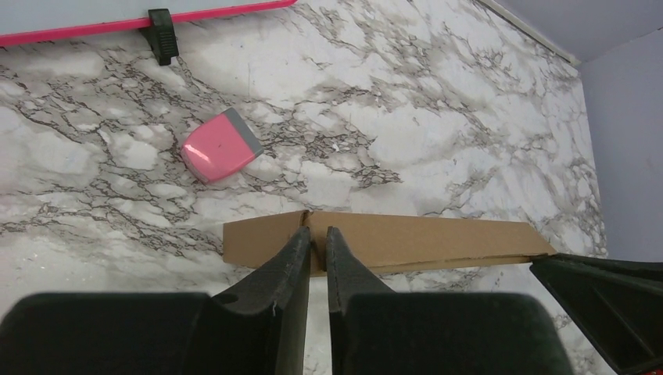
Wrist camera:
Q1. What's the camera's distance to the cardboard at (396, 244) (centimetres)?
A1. Looks like 18.5 centimetres.

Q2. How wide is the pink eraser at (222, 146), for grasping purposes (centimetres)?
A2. 5.4 centimetres wide.

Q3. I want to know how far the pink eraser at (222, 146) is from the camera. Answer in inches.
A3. Its depth is about 9.9 inches.

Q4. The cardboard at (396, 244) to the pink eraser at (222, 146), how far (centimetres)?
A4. Roughly 14.9 centimetres in a straight line.

